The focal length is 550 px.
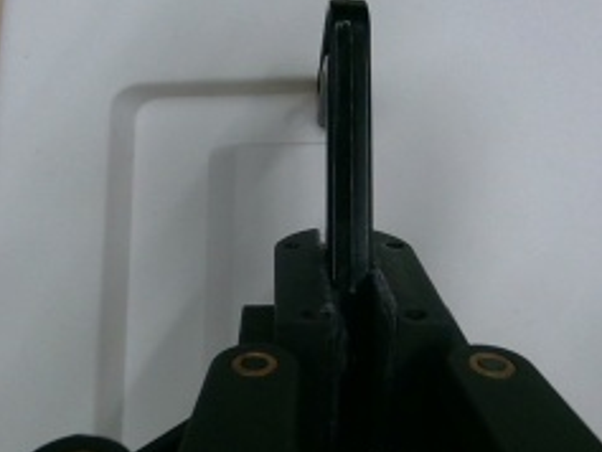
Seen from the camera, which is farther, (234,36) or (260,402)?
(234,36)

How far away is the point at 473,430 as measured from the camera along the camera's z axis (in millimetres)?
63

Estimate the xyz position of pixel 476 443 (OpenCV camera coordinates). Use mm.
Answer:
(20, 24, 62)

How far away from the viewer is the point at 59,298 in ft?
0.420

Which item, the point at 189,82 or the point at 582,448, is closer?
the point at 582,448

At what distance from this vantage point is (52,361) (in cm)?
12.5

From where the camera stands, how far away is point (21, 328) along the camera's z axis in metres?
0.127

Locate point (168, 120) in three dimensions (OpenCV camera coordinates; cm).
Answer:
(-3.3, -2.6, 13.7)

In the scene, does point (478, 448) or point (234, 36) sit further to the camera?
point (234, 36)

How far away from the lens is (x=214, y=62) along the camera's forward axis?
0.443 feet

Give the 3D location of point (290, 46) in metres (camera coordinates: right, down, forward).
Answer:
(-0.003, -0.043, 0.134)

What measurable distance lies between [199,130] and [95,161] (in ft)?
0.086

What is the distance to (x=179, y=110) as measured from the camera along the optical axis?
13.7cm

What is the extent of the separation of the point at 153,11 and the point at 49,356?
0.088m

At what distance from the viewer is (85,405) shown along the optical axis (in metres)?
0.124

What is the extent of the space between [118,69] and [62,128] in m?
0.020

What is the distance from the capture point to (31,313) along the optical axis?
12.7 cm

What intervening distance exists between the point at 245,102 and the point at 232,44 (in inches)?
0.58

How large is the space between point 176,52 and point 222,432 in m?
0.103

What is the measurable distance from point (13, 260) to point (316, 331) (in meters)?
0.089

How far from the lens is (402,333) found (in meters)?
0.074
